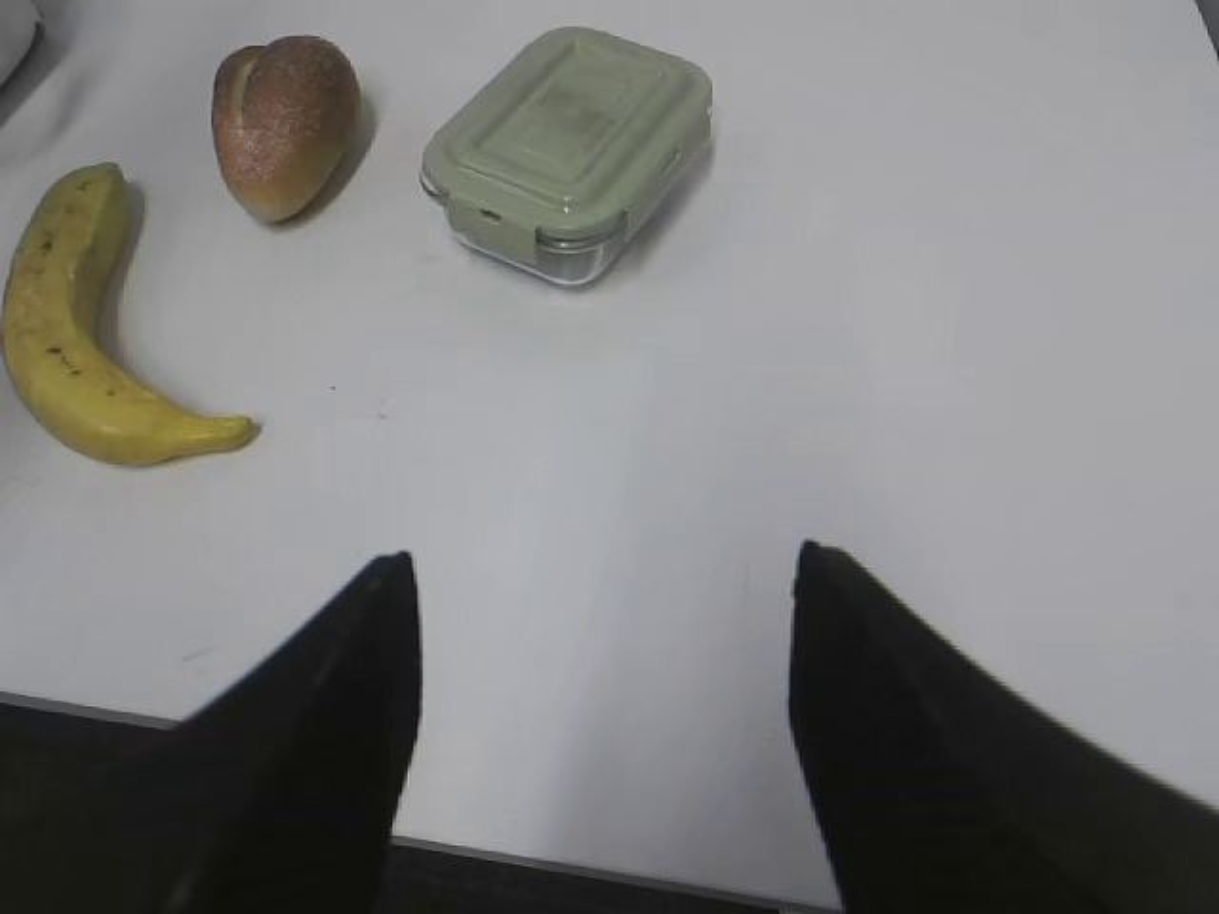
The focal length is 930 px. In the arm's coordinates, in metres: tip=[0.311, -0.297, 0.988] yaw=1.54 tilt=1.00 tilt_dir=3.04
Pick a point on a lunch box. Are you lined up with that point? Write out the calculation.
Lunch box: at (568, 147)
Going straight down, the gripper lands at: (523, 872)
Gap right in the image ≈ 0.009 m
Gap up in the image ≈ 0.296 m
Image right, in the arm's axes = (cos(yaw), sin(yaw)) = (cos(1.54), sin(1.54)) = (0.031, 1.000)
Image up, in the arm's axes = (-sin(yaw), cos(yaw)) = (-1.000, 0.031)
Move = gap right × image right + gap up × image up = 0.009 × (0.031, 1.000) + 0.296 × (-1.000, 0.031) = (-0.296, 0.018) m
Goal = tip + move = (0.311, -0.297) + (-0.296, 0.018) = (0.015, -0.279) m
Distance to move = √((-0.296)² + 0.018²) = 0.297 m
Lined up (within 0.02 m)? 0.297 ≥ 0.02, so no
